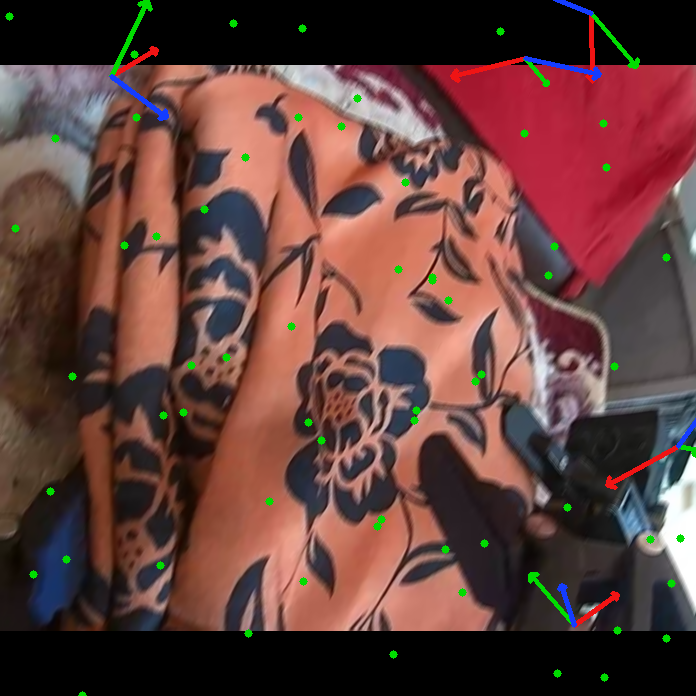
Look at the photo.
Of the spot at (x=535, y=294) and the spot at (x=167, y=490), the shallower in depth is the spot at (x=167, y=490).
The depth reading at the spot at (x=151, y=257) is 0.088 m.
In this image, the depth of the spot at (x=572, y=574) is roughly 0.067 m.
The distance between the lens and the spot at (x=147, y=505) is 0.081 m.
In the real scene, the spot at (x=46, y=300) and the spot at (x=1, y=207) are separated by 0.030 m, point to point.
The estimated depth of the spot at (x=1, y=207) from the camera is 0.084 m.
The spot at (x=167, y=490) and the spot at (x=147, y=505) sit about 0.006 m from each other.
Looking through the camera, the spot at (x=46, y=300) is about 0.096 m away.
